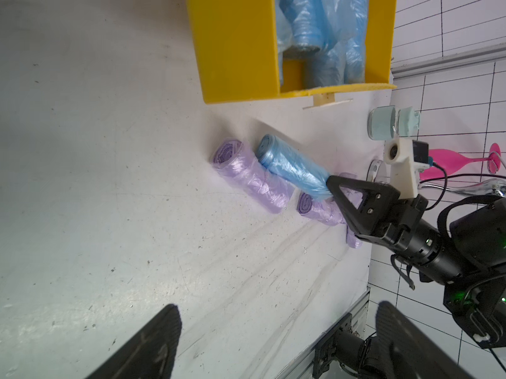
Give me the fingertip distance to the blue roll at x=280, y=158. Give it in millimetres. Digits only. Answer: 167
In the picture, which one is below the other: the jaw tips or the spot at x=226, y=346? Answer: the spot at x=226, y=346
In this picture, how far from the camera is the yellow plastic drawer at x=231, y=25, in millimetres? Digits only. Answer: 94
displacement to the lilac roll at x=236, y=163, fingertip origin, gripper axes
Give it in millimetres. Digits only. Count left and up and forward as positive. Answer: (34, 18, 128)
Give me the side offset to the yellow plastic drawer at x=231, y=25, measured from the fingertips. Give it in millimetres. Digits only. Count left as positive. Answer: 18
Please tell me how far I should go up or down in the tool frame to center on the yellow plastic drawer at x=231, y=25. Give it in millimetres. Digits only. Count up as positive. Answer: 106
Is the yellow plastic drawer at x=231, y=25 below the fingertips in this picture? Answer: no
